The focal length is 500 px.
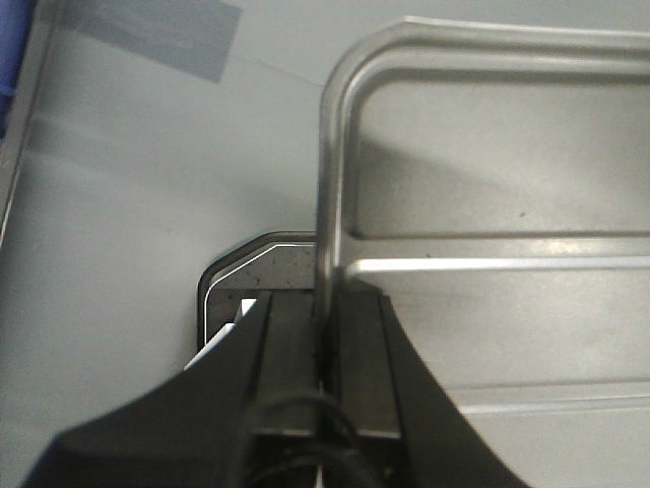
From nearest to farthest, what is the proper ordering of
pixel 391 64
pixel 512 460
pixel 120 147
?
pixel 391 64
pixel 512 460
pixel 120 147

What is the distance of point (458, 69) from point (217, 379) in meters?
0.101

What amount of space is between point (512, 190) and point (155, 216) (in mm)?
832

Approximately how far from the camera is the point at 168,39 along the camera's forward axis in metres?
1.051

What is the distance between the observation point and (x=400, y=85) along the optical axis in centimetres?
13.5

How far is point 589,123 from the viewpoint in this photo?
146 millimetres

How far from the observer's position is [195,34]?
1.095 m

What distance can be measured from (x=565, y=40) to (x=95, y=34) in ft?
3.673

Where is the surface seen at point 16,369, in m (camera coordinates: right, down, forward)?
(-0.566, 0.278, 0.954)

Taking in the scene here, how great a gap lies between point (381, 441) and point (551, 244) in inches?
3.93

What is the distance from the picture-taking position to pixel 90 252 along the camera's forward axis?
2.925 feet

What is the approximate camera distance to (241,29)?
102.9 centimetres

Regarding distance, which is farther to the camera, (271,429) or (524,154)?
(524,154)

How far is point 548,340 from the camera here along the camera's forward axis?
15.6 centimetres

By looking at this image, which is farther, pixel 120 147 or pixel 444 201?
pixel 120 147

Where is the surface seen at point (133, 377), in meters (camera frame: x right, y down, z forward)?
(-0.343, 0.292, 0.949)

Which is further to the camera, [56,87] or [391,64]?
[56,87]

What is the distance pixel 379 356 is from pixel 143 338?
0.932 meters

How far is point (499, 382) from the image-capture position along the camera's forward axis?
0.164 metres

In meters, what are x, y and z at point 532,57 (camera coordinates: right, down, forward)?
(0.059, -0.045, 0.136)

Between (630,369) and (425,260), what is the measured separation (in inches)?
3.43

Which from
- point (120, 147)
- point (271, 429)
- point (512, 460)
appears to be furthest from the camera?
point (120, 147)

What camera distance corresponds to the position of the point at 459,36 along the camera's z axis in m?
0.129
